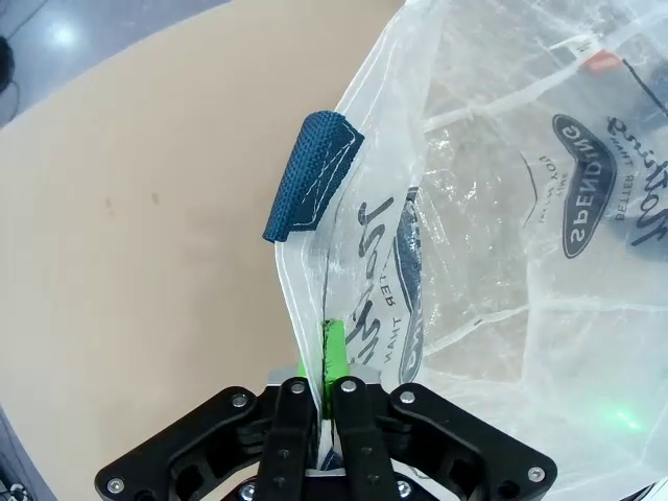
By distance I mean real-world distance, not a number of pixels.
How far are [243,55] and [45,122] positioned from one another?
25.9cm

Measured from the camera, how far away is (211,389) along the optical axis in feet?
1.230

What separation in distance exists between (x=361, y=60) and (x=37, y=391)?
0.566m

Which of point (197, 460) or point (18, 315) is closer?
point (197, 460)

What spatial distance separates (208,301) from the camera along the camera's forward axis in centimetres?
36.9

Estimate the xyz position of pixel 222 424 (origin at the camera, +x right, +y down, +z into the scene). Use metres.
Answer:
(-0.030, 0.045, 0.092)

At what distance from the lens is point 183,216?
0.363 m

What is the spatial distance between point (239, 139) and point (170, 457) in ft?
1.098

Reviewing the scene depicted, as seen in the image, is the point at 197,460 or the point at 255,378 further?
the point at 255,378

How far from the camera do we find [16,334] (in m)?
0.352

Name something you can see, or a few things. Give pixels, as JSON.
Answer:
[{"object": "navy strap handle", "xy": [308, 172]}]

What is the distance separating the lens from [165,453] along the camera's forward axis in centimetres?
7.9

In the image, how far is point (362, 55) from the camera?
0.366 m

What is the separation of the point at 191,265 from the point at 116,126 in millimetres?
179

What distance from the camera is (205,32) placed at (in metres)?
0.353

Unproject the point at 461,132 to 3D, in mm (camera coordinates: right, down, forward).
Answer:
(122, -117, 332)

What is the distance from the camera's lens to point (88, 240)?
1.168ft

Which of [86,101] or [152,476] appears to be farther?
[86,101]
